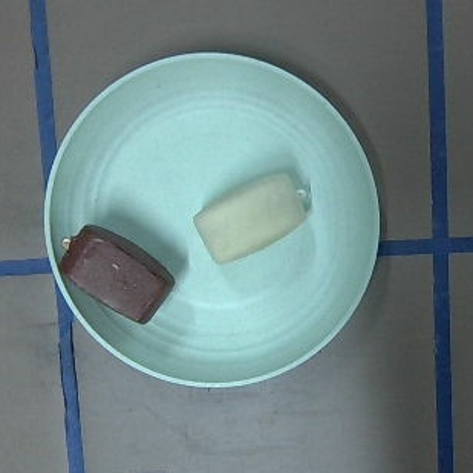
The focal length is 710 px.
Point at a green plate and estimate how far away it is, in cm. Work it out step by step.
Pixel: (192, 126)
Edges: (45, 220), (378, 220)
Size in pixels = 378 − 45 = 333 px
Actual size ≈ 20.0 cm
Depth = focal length × actual size / size in pixels = 710 × 20.0 / 333 = 42.6 cm
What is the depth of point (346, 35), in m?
0.437
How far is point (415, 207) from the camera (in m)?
0.449
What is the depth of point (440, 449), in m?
0.466
